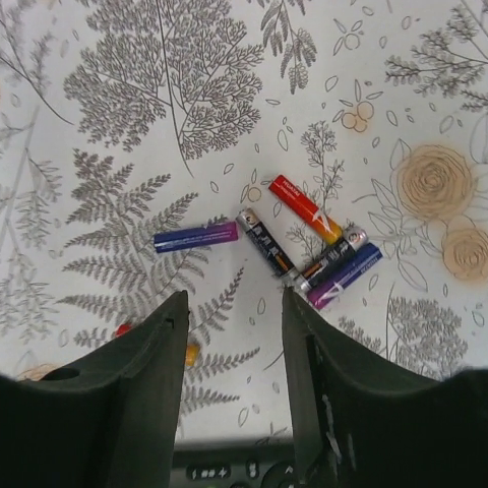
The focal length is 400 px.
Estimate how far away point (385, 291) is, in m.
0.206
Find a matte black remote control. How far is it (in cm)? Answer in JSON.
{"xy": [246, 467], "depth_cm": 19.7}
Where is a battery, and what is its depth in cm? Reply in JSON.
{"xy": [249, 221], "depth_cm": 20.1}
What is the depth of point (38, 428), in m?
0.044
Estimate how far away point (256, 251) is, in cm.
21.0
